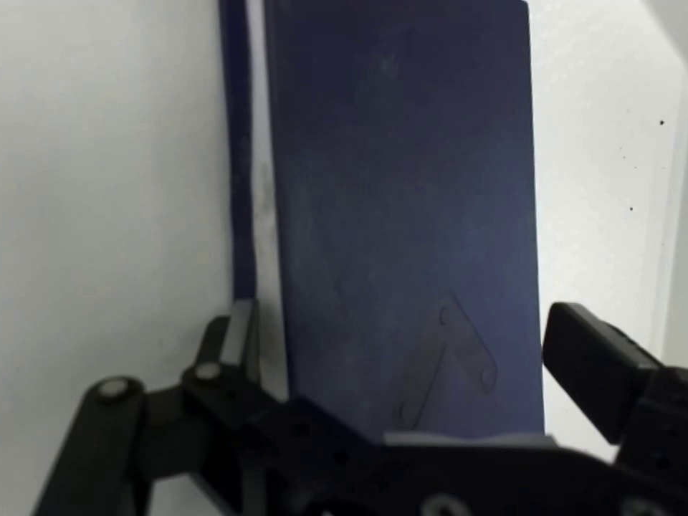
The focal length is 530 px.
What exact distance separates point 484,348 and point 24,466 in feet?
0.509

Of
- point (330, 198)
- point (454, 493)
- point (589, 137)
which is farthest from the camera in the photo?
point (589, 137)

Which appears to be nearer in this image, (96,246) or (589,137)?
(96,246)

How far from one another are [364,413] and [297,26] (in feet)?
0.370

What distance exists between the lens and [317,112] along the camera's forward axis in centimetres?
14.7

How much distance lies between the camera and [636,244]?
0.368 m

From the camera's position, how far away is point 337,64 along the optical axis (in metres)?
0.152

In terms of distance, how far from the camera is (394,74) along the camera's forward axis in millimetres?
169

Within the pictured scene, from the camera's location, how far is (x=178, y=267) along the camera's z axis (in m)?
0.144

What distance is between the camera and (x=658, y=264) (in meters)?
0.399

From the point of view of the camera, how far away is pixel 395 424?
0.169m

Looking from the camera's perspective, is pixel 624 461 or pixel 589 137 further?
pixel 589 137

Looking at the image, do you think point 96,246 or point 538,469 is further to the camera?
point 96,246

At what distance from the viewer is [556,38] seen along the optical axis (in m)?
0.288

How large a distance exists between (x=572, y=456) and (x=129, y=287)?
108 mm

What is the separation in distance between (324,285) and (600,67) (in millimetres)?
265

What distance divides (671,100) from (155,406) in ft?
1.427

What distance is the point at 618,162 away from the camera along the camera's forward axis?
346 millimetres

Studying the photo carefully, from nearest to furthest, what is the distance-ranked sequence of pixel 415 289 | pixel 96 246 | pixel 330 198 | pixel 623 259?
1. pixel 96 246
2. pixel 330 198
3. pixel 415 289
4. pixel 623 259

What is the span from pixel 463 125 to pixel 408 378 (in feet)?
0.305

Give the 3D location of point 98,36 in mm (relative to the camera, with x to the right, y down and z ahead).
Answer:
(-62, -56, 128)

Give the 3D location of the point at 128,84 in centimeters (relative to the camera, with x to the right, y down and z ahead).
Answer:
(-5.6, -4.5, 13.4)

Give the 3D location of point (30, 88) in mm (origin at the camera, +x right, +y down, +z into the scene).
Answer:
(-73, -40, 118)
